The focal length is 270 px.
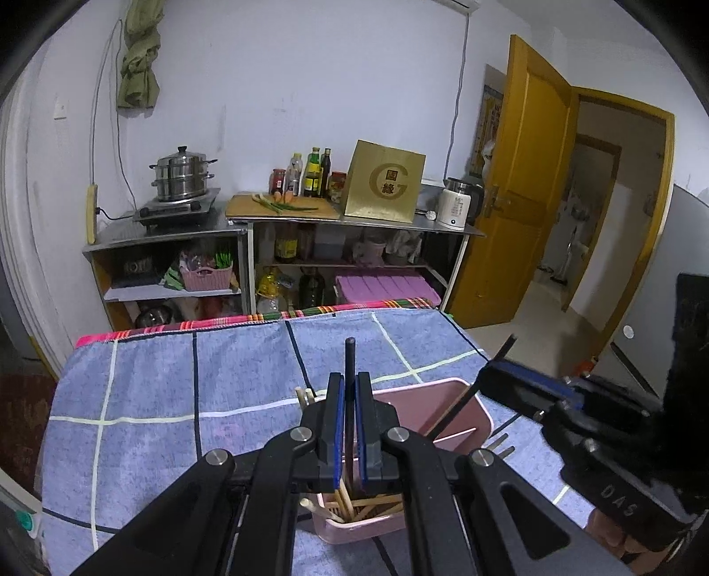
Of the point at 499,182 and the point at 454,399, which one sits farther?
the point at 499,182

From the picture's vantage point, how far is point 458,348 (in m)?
0.486

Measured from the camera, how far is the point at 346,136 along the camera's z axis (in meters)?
1.212

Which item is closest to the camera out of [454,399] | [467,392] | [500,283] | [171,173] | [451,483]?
[451,483]

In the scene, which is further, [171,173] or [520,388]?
[171,173]

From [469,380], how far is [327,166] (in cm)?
122.9

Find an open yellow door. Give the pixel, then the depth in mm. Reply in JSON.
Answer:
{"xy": [522, 177], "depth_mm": 1196}

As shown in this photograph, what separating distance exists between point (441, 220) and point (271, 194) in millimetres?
851

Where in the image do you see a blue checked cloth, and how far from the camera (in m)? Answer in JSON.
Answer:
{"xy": [176, 375], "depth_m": 0.331}

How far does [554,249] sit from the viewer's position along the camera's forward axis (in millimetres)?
2886

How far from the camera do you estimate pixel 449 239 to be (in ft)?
4.663

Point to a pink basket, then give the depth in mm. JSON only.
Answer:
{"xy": [448, 395], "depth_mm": 239}

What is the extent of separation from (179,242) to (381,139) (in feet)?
3.735

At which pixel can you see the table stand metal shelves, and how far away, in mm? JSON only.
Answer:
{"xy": [247, 230], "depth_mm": 917}

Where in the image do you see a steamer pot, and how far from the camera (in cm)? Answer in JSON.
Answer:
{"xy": [182, 175], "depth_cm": 82.6}

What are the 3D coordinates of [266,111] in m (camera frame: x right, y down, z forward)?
(-0.419, -0.973, 1.024)

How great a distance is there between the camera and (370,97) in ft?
3.635

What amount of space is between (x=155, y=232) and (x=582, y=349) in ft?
10.091

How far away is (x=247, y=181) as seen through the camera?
1.207m

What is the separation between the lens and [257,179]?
1.218 meters

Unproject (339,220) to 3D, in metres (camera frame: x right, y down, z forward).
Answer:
(-0.048, -0.343, 1.004)

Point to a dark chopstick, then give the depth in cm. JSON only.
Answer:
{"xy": [350, 355], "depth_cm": 11.7}

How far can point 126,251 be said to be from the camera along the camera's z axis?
0.869 metres
